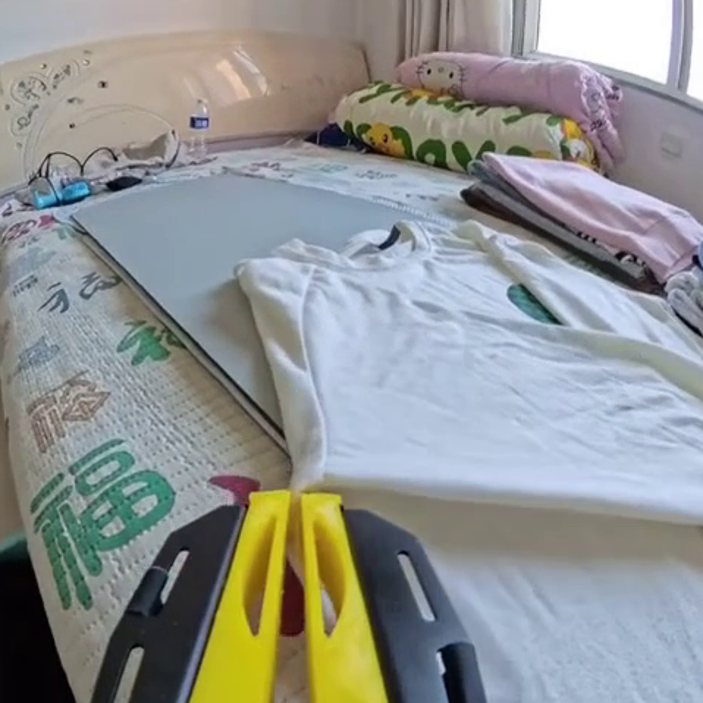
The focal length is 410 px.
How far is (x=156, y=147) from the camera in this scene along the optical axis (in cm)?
150.1

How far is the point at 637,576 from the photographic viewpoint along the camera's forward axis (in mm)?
179

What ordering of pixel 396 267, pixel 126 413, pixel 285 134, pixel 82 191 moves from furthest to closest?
pixel 285 134, pixel 82 191, pixel 396 267, pixel 126 413

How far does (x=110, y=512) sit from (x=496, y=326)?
369 mm

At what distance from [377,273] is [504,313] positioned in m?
0.15

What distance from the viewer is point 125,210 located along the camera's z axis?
0.88m

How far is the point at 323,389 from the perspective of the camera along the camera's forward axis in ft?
0.97

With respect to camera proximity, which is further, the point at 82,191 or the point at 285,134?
the point at 285,134

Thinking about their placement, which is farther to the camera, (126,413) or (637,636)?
(126,413)

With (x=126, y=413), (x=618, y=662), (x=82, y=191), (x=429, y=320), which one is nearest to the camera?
(x=618, y=662)

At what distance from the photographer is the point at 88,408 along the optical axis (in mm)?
301

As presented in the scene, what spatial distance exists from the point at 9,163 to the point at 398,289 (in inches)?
76.09

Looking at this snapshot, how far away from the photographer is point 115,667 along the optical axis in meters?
0.05

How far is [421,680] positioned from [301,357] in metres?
0.27

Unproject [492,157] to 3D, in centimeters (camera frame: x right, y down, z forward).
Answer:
(30.4, -43.2, 85.9)

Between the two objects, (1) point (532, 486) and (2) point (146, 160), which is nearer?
(1) point (532, 486)

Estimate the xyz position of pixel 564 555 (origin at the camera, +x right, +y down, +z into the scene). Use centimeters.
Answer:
(12.0, 10.0, 19.0)

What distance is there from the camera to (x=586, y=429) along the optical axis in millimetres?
282

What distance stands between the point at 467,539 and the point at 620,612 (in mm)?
94

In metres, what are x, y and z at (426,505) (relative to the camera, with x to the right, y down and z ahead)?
(0.043, 0.082, 0.215)

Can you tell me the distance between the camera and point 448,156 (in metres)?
1.55

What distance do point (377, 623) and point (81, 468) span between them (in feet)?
0.87

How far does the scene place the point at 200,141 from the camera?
5.422ft
